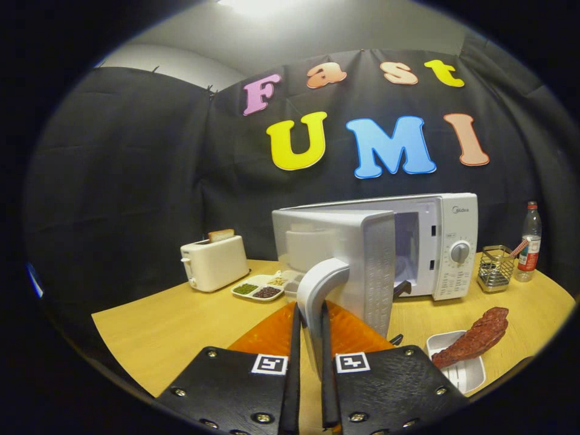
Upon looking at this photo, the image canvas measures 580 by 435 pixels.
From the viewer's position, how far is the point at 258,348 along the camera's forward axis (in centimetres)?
7.6

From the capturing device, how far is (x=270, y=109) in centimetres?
93.6

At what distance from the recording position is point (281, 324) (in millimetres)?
101

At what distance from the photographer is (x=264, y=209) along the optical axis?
0.949 metres

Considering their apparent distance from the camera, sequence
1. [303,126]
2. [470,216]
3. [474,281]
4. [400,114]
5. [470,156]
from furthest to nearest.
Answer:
[303,126] > [400,114] > [470,156] > [474,281] > [470,216]

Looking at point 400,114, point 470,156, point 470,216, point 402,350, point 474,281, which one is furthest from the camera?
point 400,114

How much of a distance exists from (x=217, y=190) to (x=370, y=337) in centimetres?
111.0

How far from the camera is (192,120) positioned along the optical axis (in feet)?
3.346

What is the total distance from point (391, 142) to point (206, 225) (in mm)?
1061

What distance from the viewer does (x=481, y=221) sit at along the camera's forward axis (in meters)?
0.511

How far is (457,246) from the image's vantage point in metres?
0.246

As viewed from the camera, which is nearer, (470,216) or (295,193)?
(470,216)

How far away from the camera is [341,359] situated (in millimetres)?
60

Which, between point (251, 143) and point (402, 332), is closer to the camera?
point (402, 332)

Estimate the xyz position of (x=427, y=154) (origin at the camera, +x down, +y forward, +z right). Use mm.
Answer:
(-300, 620, 542)

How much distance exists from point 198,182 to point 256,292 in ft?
2.829

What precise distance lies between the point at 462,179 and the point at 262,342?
34.64 inches

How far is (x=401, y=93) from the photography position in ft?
2.083

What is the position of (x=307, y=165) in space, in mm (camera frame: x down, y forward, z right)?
(-264, 852, 75)

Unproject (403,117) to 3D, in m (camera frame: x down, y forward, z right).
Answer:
(-0.508, 0.648, 0.472)

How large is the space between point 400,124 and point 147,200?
1.249m

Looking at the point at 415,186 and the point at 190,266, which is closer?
the point at 190,266

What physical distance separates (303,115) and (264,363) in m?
1.026
